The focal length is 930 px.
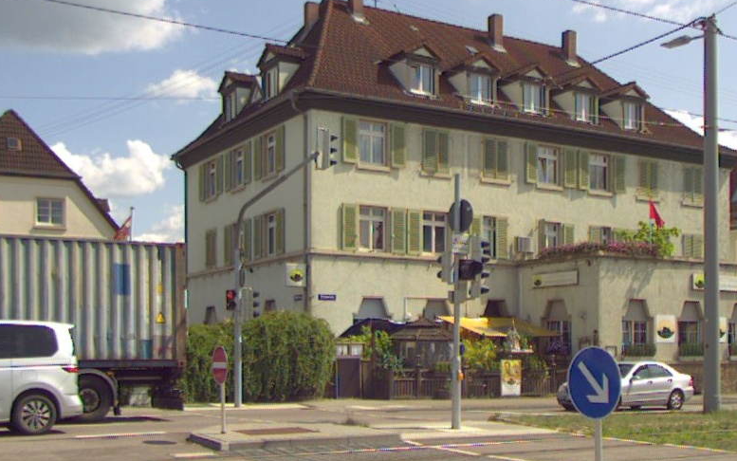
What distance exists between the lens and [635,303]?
35148 mm

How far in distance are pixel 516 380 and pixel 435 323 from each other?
383 cm

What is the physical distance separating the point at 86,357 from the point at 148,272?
409 cm

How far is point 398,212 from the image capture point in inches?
1380

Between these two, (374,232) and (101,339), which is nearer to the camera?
(101,339)

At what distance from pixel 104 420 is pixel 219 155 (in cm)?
2381

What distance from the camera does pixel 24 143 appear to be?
4675 cm

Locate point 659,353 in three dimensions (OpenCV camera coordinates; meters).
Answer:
(10.97, 4.48, 35.16)

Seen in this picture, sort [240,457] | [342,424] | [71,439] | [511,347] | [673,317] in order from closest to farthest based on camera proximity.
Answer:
[240,457] → [71,439] → [342,424] → [511,347] → [673,317]

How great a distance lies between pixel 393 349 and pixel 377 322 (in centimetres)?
172

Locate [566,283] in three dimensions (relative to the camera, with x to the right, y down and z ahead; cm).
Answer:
(738, 190, 3489)

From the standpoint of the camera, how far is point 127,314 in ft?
63.8

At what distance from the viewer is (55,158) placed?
4699cm

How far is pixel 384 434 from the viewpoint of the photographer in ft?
48.6

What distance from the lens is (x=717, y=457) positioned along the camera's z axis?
1219cm

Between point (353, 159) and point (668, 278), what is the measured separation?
12.8 metres

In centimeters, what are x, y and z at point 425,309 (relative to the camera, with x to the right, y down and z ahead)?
(215, 291, 3558)

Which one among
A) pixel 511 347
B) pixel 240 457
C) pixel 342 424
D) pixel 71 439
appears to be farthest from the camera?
pixel 511 347

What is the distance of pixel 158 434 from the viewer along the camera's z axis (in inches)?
567

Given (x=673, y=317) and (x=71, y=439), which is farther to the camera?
(x=673, y=317)

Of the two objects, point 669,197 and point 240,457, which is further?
point 669,197

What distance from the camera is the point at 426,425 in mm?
15980

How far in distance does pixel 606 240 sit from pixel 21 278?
72.2 feet
